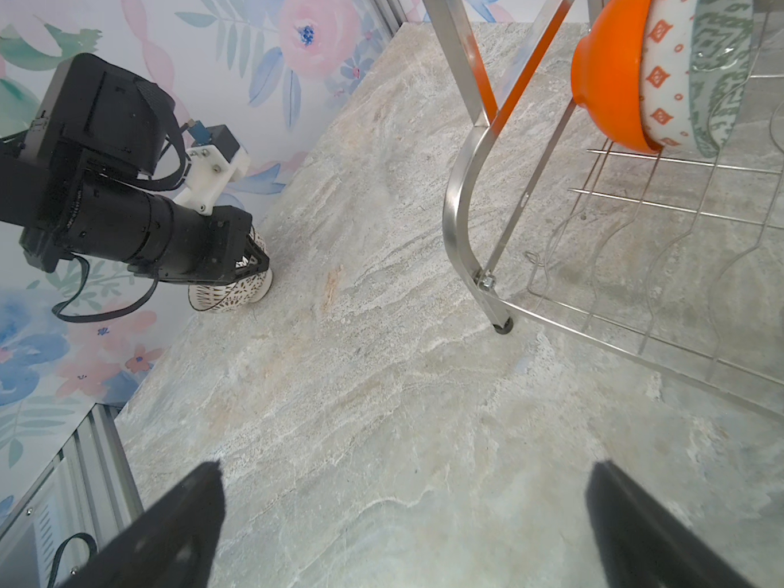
| wrist-cam end effector alignment to the white patterned bowl near (685, 69) | 15.4 centimetres right, 8.2 centimetres up |
| lateral gap from the jaws to the orange bowl near (609, 52) | 12.8 centimetres right |
| axial distance tip to the white patterned bowl near (685, 69) | 16.7 centimetres |
| the orange bowl near (609, 52) offset above or below gripper aim (wrist camera) | 9.0 centimetres up |
| gripper advance to level with the orange bowl near (609, 52) | 20.3 centimetres |
